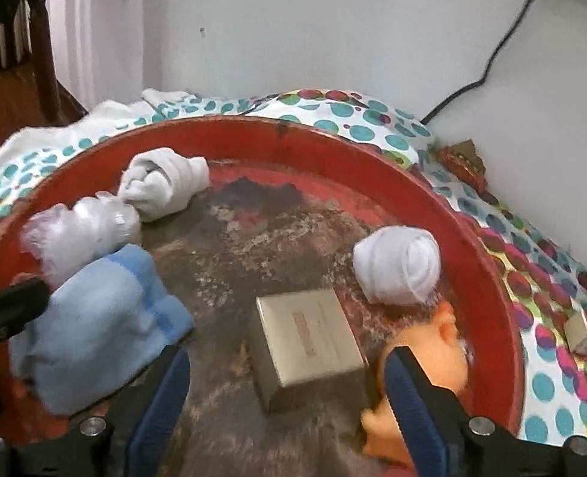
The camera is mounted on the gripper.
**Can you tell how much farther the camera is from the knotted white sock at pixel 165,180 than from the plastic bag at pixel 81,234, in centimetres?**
Around 5.2 centimetres.

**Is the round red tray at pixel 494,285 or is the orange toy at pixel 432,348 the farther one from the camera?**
The round red tray.

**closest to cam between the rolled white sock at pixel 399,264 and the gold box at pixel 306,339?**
The gold box.

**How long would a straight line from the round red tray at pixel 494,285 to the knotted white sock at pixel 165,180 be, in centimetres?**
Around 23.1 centimetres.

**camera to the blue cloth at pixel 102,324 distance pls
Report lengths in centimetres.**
Around 15.3 centimetres.

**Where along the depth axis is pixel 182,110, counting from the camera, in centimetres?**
Around 59.3 centimetres.

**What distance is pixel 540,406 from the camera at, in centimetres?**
Around 20.1 centimetres.

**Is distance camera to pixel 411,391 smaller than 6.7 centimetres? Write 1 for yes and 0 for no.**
0

